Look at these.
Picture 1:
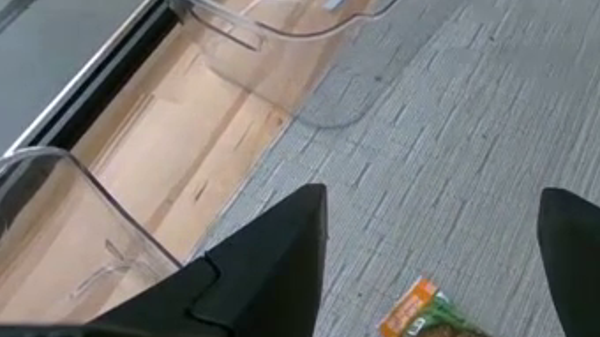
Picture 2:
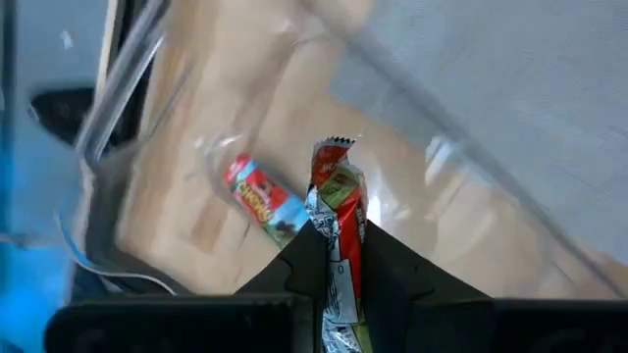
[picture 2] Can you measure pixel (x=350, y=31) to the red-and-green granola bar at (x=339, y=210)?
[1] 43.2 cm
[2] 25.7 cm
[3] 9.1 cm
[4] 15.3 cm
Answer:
4
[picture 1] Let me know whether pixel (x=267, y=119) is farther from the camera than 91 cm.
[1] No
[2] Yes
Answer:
1
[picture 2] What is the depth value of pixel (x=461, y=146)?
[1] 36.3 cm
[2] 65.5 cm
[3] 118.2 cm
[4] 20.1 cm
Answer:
4
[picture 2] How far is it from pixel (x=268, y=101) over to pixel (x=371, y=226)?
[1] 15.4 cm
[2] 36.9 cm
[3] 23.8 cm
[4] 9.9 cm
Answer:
1
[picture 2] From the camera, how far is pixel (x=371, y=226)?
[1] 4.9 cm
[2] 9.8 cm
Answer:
2
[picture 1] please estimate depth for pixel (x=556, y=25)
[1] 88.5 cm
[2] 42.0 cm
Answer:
2
